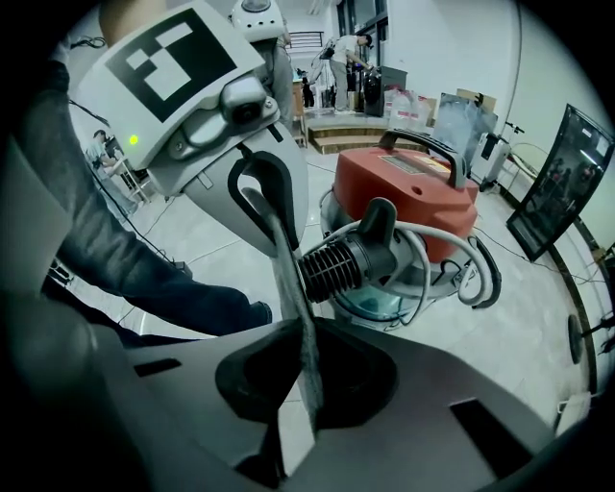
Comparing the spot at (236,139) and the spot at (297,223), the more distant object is the spot at (297,223).
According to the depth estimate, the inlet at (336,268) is 127 millimeters from the camera.
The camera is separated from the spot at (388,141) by 186 millimeters.
